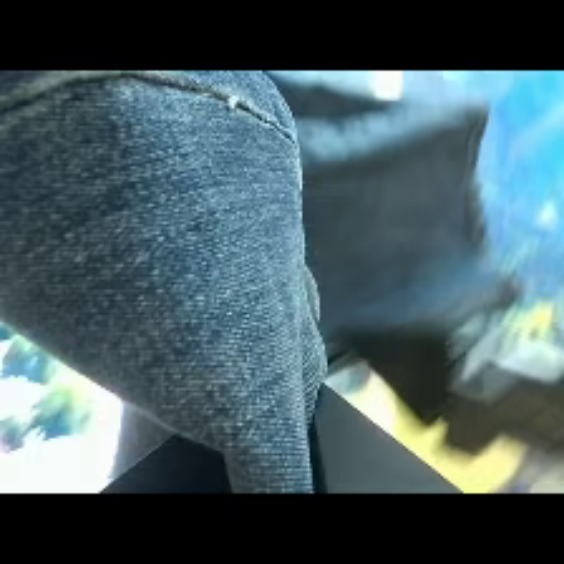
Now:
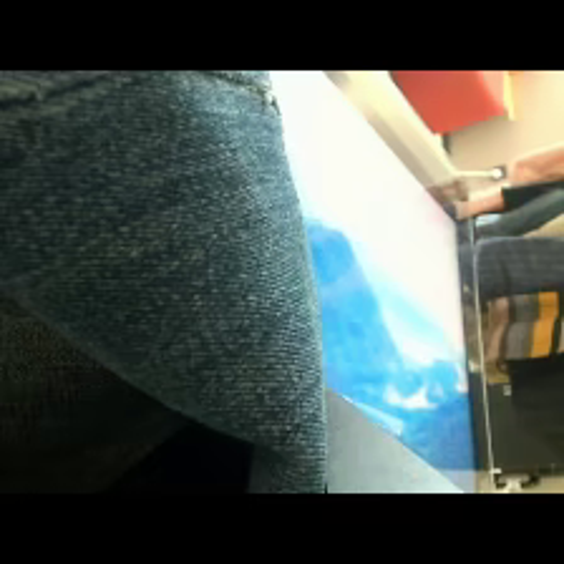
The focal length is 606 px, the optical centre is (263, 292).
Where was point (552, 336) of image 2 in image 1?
out of view
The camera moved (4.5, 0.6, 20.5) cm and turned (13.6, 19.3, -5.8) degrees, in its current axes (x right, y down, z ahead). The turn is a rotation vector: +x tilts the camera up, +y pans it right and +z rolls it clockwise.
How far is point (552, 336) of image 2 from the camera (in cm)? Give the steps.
Match in image 1: out of view, so can't triangulate
Estimated depth: about 99.2 cm
